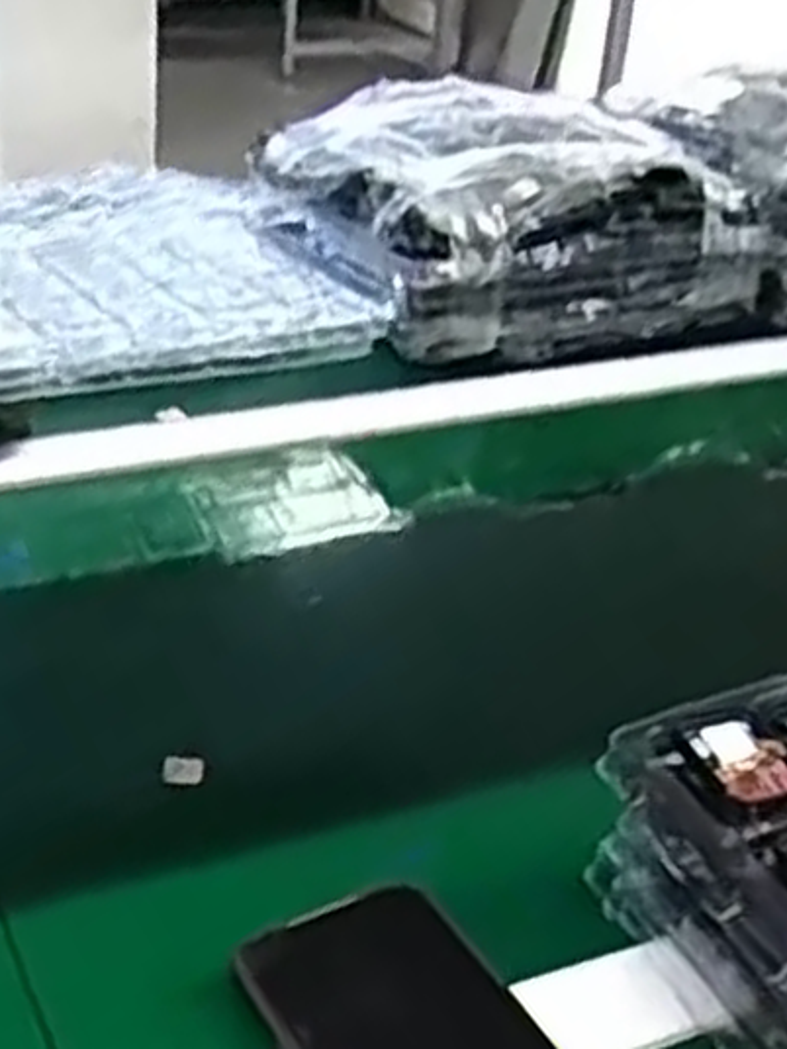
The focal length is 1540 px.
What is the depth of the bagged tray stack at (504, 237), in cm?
113.9
